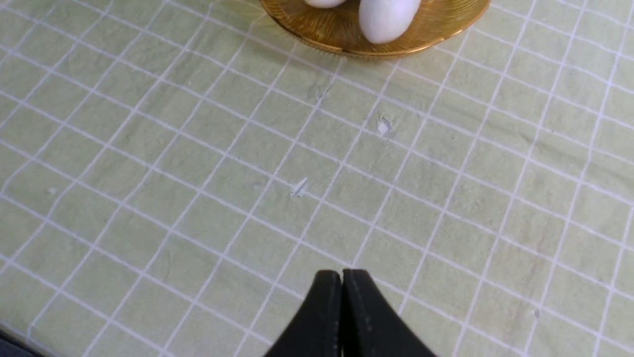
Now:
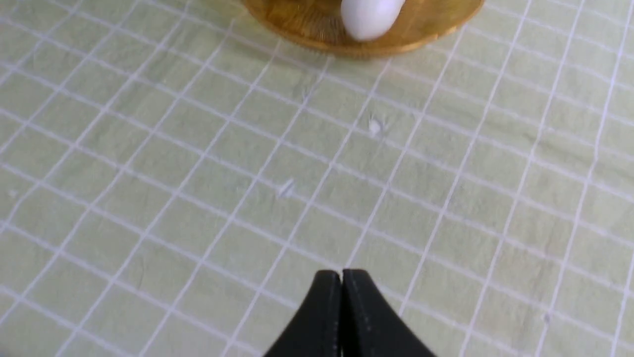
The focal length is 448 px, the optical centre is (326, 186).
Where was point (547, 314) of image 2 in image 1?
[537, 310]
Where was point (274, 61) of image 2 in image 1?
[290, 63]
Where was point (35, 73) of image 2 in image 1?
[68, 75]
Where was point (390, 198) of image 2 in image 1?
[395, 196]
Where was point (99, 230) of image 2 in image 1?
[132, 224]
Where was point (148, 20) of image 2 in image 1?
[170, 22]
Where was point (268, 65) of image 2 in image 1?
[285, 67]
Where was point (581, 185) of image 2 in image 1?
[574, 185]
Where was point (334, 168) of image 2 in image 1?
[344, 168]
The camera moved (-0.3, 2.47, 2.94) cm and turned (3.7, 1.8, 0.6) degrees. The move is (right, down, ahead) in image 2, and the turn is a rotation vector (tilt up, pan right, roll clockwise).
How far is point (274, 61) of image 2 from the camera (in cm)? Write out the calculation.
Match in image 1: (290, 63)
Lens distortion: small
With the camera's turn undone = (290, 63) rotated by (-3.7, -1.8, -0.6) degrees = (275, 94)
Shift in y = 94 − 61 = 33 px
Pixels from centre = 94 − 186 = -92 px
Depth = (focal length × move down − pixels from centre × move ahead) / shift = (448 × 2.47 − (-92) × 2.94) / 33 = (1106.56 − (-270.48)) / 33 = 1377.04 / 33 = 41.7 cm
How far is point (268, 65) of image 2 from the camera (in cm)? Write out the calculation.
Match in image 1: (285, 67)
Lens distortion: small
With the camera's turn undone = (285, 67) rotated by (-3.7, -1.8, -0.6) degrees = (270, 98)
Shift in y = 98 − 65 = 33 px
Pixels from centre = 98 − 186 = -88 px
Depth = (focal length × move down − pixels from centre × move ahead) / shift = (448 × 2.47 − (-88) × 2.94) / 33 = (1106.56 − (-258.72)) / 33 = 1365.28 / 33 = 41.4 cm
